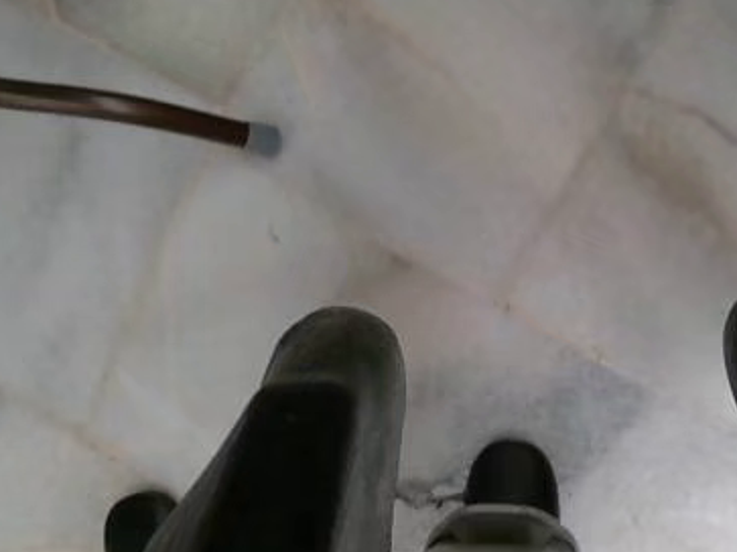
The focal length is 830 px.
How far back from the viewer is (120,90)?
72.5 centimetres

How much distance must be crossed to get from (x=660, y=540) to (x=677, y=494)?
0.04 m

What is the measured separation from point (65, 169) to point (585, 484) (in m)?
0.50

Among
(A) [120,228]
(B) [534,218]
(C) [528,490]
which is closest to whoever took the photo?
(C) [528,490]

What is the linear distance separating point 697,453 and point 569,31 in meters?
0.35

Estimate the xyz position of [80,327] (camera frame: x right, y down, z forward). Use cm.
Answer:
(-23.2, 4.3, 70.6)

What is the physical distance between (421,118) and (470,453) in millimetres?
270

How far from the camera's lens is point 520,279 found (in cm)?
63.8

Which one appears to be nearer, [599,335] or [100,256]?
[599,335]

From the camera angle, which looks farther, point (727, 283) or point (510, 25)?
point (510, 25)

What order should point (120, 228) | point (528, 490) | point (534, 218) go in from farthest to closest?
point (120, 228), point (534, 218), point (528, 490)

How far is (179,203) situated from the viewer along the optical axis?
0.70 meters

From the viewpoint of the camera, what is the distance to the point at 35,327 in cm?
71.4

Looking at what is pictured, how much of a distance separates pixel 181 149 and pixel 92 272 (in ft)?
0.41

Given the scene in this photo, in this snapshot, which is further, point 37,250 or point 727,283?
point 37,250

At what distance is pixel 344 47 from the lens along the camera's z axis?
2.273 feet

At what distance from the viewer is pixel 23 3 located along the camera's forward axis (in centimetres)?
75.5

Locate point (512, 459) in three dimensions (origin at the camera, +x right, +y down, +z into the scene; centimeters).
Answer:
(10.8, 13.8, 60.2)

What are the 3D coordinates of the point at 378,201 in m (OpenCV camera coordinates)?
(0.010, -0.059, 0.671)

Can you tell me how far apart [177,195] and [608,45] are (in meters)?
0.37

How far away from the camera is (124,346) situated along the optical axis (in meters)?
0.70

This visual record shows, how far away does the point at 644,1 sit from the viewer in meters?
0.65

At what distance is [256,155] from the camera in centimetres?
69.6
